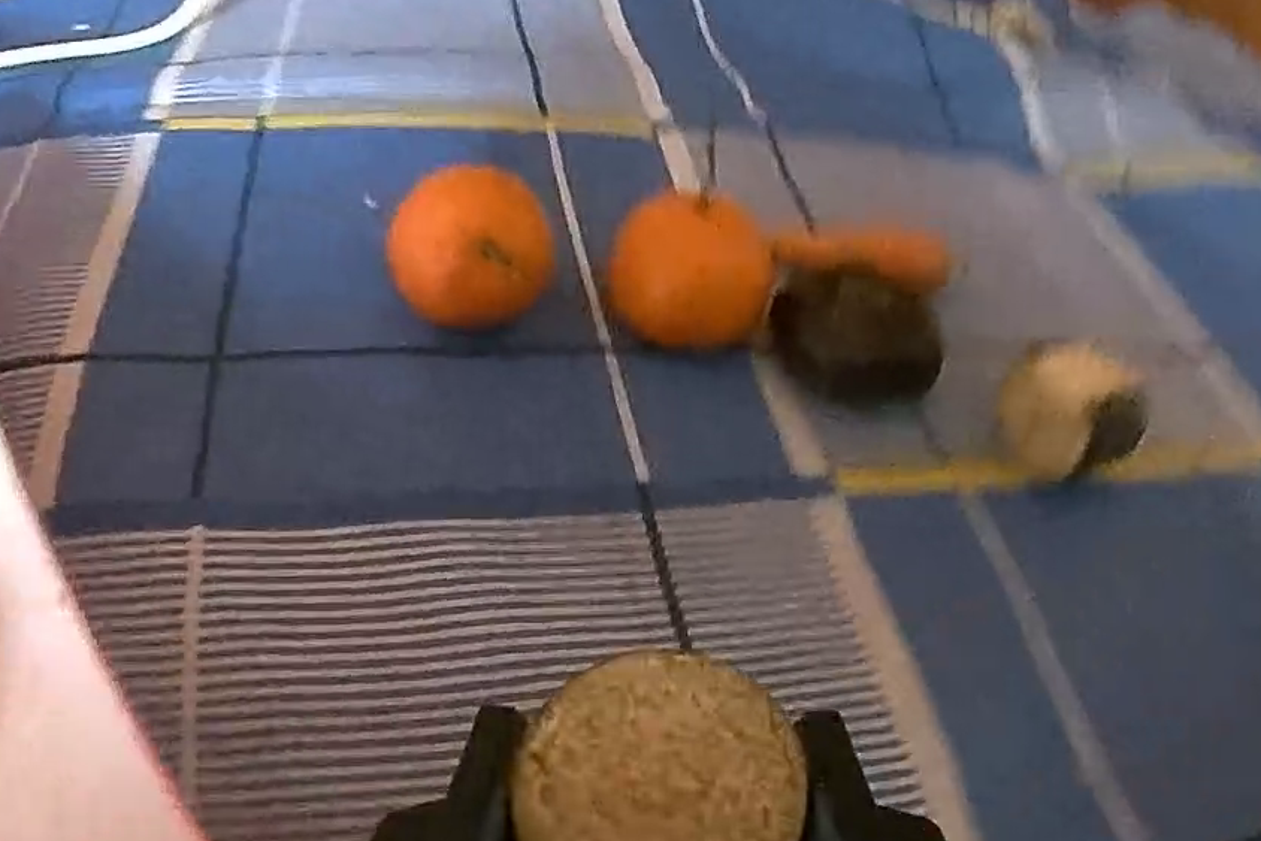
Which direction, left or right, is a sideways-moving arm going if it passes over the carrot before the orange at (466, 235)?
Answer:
left
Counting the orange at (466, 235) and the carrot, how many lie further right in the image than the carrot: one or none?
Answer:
none
